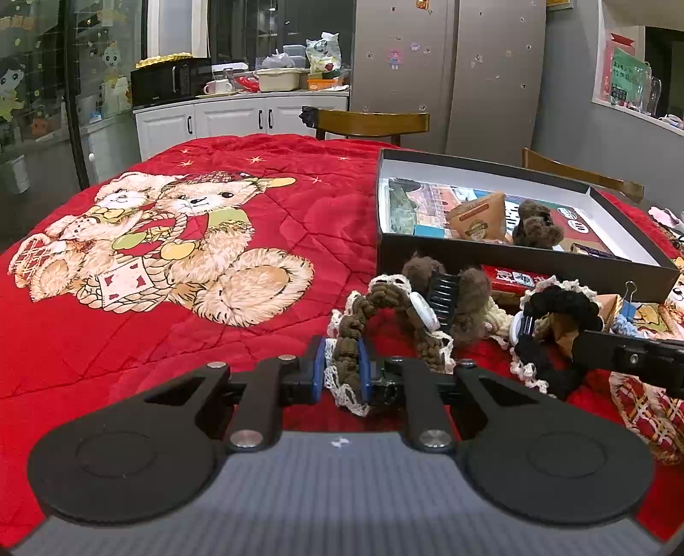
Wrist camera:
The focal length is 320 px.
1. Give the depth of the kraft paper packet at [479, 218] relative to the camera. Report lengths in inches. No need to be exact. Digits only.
10
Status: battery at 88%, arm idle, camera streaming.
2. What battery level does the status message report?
88%
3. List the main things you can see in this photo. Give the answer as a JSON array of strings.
["red quilted cover", "shallow box", "scrunchies", "brown paper packet", "wooden chairs", "refrigerator", "microwave", "white cabinets", "robot gripper"]
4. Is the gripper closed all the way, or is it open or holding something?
Partly open, around a scrunchie
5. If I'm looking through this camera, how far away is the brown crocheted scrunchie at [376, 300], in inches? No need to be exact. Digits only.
6
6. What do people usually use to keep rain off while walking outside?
An umbrella
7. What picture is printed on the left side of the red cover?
It shows cream-coloured teddy bears, one of them wearing a hat.
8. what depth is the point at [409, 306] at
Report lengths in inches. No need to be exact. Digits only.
6
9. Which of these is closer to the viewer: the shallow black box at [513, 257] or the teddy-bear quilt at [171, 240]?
shallow black box
